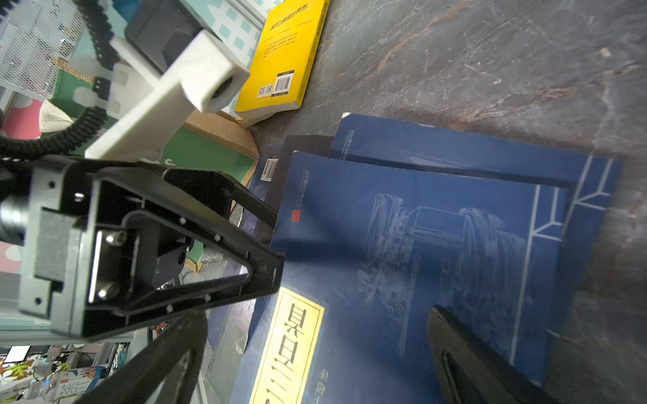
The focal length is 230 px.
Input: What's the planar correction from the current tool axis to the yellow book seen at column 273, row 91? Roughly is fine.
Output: Left by 7 cm, then up by 7 cm
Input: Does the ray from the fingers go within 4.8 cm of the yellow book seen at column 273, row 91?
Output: No
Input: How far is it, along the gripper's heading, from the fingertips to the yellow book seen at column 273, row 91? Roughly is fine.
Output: 31 cm
